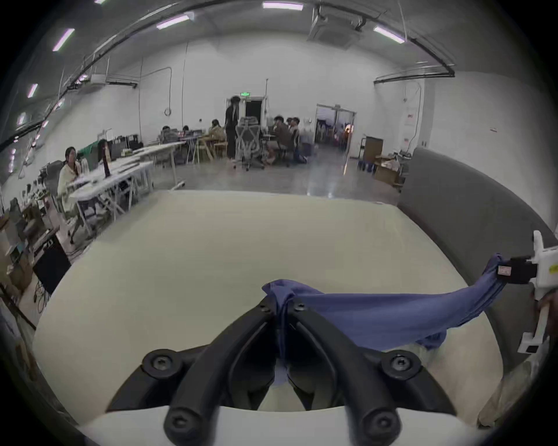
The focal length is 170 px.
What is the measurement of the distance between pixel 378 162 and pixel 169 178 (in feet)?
17.882

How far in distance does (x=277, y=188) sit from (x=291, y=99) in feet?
16.103

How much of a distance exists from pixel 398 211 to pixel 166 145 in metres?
2.865

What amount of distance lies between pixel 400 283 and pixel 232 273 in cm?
61.8

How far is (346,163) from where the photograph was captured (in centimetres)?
541.9

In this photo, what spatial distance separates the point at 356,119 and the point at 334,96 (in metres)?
1.343

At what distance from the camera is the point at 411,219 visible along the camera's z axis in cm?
95.8

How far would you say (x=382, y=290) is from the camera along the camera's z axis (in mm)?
478

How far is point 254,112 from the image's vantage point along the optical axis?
17.803 feet

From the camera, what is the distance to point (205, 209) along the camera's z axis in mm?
880

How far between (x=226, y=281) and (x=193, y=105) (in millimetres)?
7402

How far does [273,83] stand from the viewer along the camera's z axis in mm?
4797

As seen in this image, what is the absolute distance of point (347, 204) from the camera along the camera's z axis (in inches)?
42.06

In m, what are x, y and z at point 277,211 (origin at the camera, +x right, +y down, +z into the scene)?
(-0.008, -0.065, 0.904)

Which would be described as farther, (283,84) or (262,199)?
(283,84)

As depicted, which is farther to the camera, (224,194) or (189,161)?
(189,161)

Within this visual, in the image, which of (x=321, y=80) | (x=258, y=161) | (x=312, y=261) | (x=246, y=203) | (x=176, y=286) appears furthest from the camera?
(x=321, y=80)

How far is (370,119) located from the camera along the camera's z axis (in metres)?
5.507

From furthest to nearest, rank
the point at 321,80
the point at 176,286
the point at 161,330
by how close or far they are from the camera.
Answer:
the point at 321,80 > the point at 176,286 > the point at 161,330

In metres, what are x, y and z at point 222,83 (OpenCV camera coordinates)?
(-2.189, -5.406, 4.602)

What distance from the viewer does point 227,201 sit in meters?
0.988

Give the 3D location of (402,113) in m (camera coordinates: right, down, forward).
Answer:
(5.752, -5.156, 5.147)
